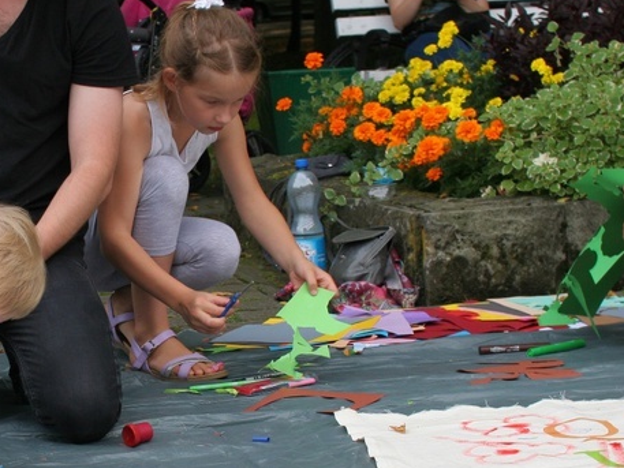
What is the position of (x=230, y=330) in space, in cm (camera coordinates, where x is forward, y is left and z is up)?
(476, 30, -36)

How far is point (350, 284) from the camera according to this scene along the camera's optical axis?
5.06 meters

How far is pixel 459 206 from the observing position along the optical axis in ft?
17.0

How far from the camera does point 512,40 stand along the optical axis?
6130 millimetres

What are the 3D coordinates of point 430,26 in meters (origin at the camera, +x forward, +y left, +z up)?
(7.48, -0.69, 1.20)

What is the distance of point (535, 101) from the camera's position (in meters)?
5.42

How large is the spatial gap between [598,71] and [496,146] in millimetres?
601

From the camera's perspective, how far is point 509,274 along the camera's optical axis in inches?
203

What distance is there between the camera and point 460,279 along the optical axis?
5106 mm

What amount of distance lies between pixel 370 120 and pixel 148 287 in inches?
95.9

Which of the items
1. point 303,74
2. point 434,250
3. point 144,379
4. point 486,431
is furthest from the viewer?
point 303,74

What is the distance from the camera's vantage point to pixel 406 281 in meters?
5.13

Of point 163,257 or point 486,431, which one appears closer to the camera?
point 486,431

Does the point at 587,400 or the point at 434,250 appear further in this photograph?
the point at 434,250

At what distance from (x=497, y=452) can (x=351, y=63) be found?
518 cm

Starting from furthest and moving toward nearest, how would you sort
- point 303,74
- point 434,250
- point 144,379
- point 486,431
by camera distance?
1. point 303,74
2. point 434,250
3. point 144,379
4. point 486,431

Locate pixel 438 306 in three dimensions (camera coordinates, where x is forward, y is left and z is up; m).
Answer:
(4.98, -0.49, -0.28)

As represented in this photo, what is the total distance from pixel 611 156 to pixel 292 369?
1.96 meters

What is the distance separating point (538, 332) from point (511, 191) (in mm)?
1057

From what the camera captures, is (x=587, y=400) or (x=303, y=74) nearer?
(x=587, y=400)

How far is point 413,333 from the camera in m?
4.48

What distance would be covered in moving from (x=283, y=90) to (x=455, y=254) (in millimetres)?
2925

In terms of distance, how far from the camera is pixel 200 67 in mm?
3752
